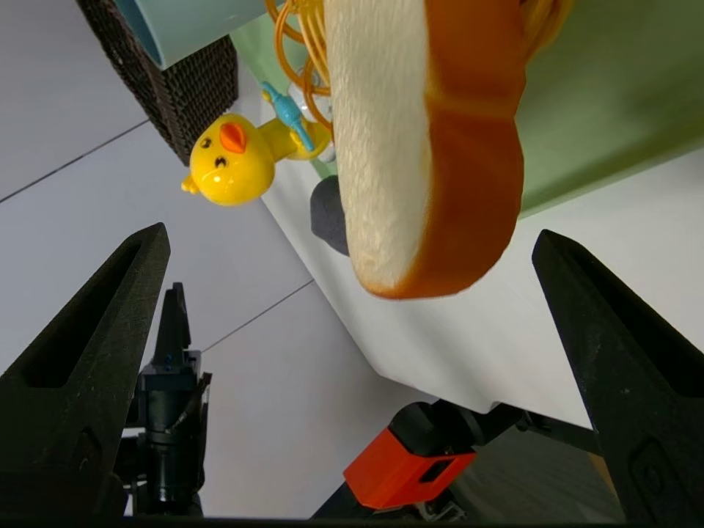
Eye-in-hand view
Work out how much farther pixel 521,491 lies from the camera than pixel 53,103 does. Use centimetres. Answer: 275.2
Work out how much farther pixel 199,405 lies from the camera than pixel 657,383 does. Use centimetres. Answer: 36.9
Work out how much farther pixel 108,158 lies from the camera than pixel 59,455 does. Use centimetres. Answer: 73.1
Report the depth value at pixel 297,323. Use centimetres. Answer: 84.8
